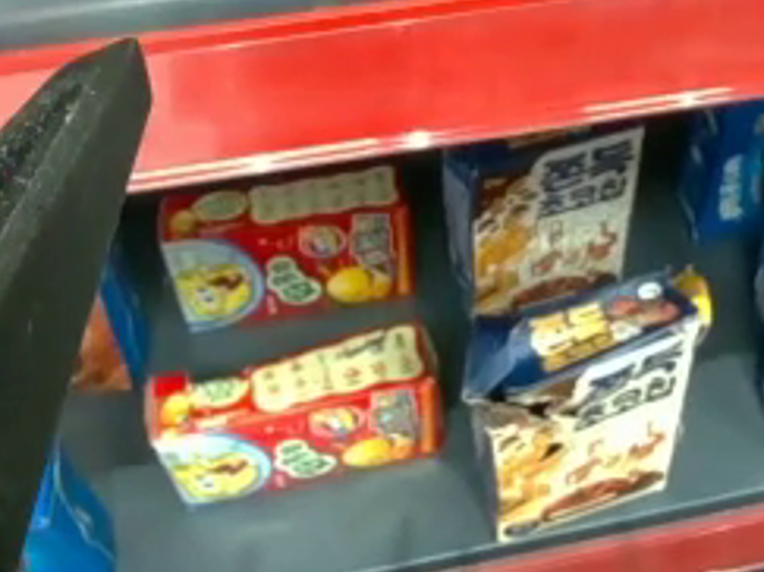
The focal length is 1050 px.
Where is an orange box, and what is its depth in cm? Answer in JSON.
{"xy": [322, 413], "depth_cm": 54.6}
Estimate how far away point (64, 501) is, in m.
0.526
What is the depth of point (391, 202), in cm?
61.9
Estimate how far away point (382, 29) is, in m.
0.255
